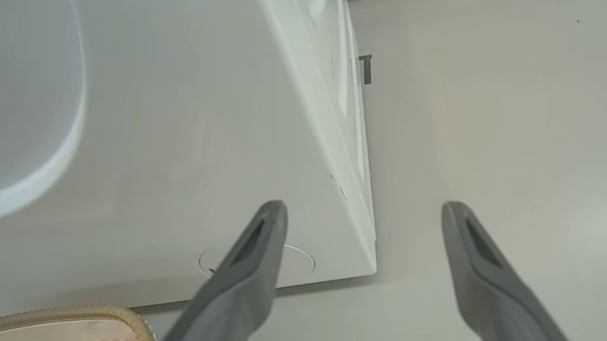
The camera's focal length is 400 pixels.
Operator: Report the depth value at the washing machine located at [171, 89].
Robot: 23.3 cm
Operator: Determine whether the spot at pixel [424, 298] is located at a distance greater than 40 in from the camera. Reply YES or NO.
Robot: NO
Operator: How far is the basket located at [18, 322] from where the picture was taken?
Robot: 34.6 cm
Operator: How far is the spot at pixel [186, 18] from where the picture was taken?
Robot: 20.3 cm
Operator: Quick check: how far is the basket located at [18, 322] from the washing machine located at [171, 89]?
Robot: 26.9 cm
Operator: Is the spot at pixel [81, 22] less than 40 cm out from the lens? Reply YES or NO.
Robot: YES
